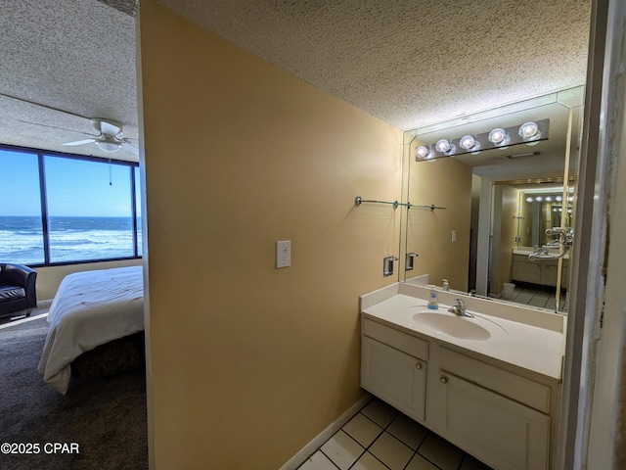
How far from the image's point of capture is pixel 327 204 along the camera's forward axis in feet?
4.69

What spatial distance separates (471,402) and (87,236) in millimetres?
5868

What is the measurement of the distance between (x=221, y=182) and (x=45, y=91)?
1.83 meters

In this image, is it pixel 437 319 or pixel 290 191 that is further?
pixel 437 319

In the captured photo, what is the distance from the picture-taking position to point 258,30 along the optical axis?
0.96m

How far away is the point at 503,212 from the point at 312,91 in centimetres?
153

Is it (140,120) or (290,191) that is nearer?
(140,120)

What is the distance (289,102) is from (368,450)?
2065 millimetres

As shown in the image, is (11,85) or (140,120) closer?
(140,120)

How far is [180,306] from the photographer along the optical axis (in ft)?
3.08

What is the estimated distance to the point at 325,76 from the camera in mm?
1249

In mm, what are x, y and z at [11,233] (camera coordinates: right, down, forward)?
(-4611, -22, 3666)

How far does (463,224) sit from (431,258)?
1.18ft

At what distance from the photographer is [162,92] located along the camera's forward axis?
0.86 metres

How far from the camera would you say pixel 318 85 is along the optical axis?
133 cm

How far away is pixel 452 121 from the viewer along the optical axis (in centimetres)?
175

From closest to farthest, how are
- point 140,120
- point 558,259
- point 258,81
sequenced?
1. point 140,120
2. point 258,81
3. point 558,259

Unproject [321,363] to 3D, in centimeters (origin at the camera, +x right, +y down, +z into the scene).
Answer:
(5, 79, 148)

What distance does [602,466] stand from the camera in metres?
0.22

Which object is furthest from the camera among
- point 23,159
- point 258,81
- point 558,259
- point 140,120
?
point 23,159

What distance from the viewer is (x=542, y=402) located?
1.04 meters

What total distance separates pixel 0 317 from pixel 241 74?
4.47 m

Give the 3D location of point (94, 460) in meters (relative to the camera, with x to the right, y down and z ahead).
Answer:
(-1.26, 1.30, 1.39)
